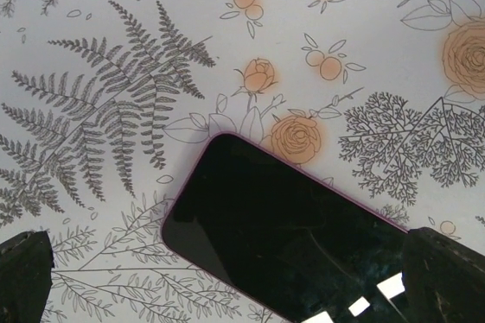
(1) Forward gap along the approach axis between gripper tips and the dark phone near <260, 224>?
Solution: It's 0.082 meters.
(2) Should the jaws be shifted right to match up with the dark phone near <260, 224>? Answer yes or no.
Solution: Yes.
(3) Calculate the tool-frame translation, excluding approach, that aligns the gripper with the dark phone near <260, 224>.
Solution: You'd move 0.020 meters right and 0.063 meters down.
